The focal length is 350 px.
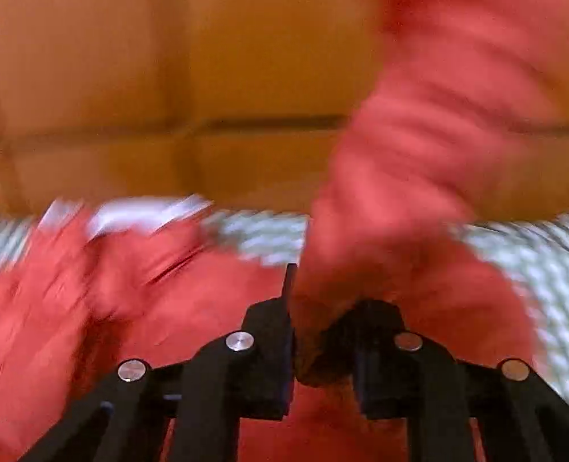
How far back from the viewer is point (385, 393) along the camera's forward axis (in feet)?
0.219

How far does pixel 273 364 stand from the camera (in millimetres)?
77

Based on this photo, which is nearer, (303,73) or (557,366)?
(557,366)

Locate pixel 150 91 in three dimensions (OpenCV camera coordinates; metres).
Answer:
(-0.163, -0.161, 0.375)

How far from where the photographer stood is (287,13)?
31.9 centimetres

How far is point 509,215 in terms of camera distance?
0.436 metres

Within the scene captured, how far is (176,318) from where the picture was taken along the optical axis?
28.3 cm

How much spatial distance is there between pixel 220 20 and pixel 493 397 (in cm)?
39.0

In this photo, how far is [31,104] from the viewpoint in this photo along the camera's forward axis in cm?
38.8

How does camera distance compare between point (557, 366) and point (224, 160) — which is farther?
point (224, 160)

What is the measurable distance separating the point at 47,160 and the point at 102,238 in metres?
0.217

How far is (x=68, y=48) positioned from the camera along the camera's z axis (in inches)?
13.58

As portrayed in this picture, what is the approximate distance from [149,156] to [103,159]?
75 mm

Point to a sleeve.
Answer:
(439, 115)

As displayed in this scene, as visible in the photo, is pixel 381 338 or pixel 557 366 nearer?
pixel 381 338

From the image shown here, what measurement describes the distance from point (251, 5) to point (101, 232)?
0.290 m

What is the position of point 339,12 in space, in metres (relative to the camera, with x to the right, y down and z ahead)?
(0.053, -0.227, 0.314)

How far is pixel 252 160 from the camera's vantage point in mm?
419
